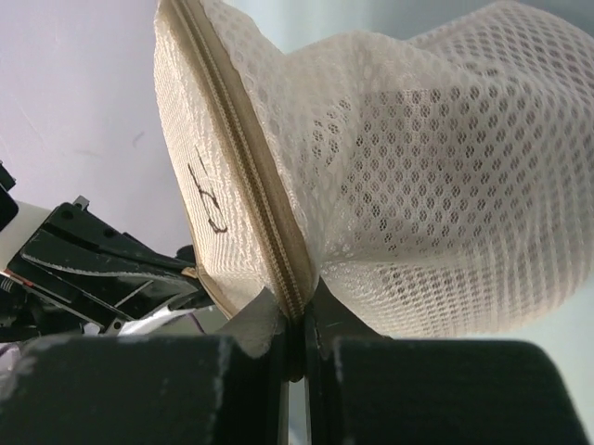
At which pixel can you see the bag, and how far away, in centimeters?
(418, 185), 13.8 centimeters

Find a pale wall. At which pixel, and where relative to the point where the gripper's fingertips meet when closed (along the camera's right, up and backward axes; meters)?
[75,93], offset (-0.382, 0.240, -0.488)

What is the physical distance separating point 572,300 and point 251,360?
0.207m

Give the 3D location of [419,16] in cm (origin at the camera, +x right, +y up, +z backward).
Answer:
(7.6, 12.3, -21.6)

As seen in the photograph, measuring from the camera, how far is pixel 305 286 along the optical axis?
0.331 ft

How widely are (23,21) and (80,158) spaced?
0.224 m

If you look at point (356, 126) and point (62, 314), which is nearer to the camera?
point (356, 126)

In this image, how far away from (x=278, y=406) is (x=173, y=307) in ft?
0.845

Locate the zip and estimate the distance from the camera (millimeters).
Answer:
(243,177), 95 millimeters

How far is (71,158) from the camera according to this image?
0.669m

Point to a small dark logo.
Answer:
(209, 197)

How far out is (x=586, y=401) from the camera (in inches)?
7.53

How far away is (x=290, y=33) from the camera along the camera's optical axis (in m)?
0.344

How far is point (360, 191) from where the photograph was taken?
13.5 centimetres

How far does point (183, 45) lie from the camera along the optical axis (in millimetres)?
98

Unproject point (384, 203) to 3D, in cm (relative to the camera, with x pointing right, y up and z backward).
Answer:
(3.4, 0.6, -13.6)

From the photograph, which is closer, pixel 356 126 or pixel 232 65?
pixel 232 65

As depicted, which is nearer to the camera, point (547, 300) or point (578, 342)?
point (547, 300)

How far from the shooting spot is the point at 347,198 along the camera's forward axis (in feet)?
0.439

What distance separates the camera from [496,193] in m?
0.139

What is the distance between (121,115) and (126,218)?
209 mm
